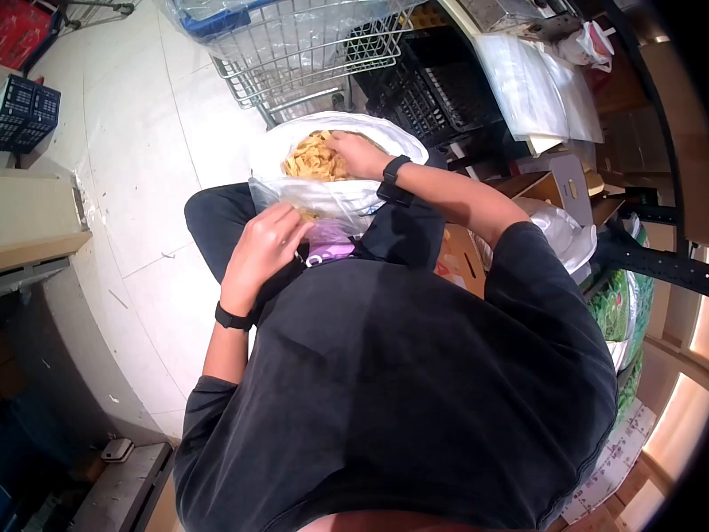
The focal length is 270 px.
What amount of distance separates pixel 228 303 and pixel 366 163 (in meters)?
0.338

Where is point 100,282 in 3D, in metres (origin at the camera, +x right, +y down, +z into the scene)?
(-1.267, 0.087, 0.927)

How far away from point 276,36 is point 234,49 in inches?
2.62

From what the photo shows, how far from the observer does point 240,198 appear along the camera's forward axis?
24.61 inches

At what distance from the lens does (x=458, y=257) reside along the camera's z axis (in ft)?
2.681

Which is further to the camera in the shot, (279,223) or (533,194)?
(533,194)

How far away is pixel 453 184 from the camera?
0.362 m

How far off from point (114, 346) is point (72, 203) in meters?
0.814

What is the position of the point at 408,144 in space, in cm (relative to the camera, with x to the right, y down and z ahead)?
(12.8, -26.8, 56.1)

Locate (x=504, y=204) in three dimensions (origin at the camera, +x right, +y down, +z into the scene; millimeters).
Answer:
(202, -81, 319)

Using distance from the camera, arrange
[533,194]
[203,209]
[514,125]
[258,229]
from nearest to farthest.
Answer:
[258,229] < [514,125] < [203,209] < [533,194]

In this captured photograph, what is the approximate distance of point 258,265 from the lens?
0.347m

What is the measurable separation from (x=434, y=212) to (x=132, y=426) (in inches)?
77.85

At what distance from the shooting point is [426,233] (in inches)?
23.12

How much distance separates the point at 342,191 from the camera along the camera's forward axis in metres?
0.522

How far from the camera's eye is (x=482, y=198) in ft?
1.086

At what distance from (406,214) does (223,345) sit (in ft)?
1.505

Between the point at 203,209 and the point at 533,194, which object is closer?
the point at 203,209

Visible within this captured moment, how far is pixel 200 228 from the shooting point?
1.802ft

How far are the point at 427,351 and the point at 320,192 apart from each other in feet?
1.240

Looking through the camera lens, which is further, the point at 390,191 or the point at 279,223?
the point at 390,191

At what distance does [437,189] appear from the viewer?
1.283 ft

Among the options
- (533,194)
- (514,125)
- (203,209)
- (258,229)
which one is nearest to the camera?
(258,229)
